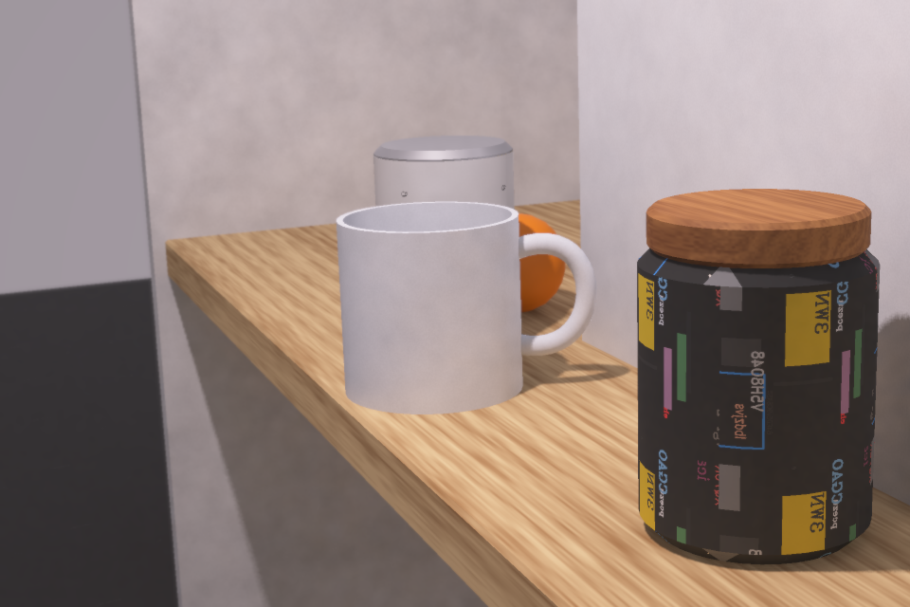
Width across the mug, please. 4.8 inches
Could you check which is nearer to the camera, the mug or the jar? the jar
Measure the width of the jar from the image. 3.1 inches
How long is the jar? 5.2 inches
